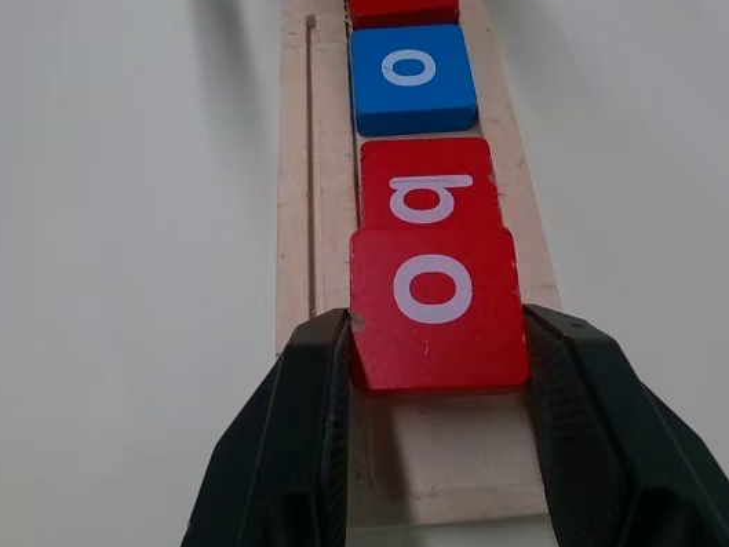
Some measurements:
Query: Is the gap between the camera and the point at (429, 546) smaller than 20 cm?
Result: yep
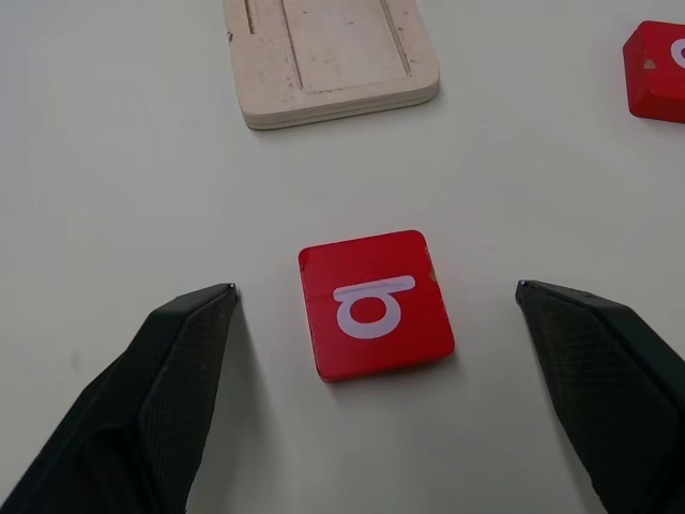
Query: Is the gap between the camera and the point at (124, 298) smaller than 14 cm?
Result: yep
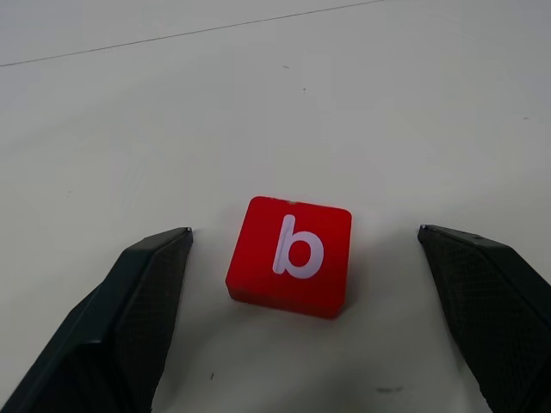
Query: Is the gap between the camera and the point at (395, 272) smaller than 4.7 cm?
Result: nope
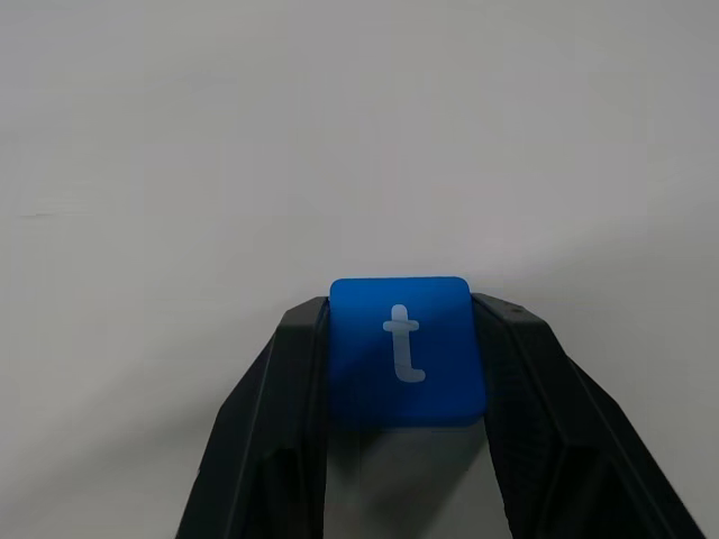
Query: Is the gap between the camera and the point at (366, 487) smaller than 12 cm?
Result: yep
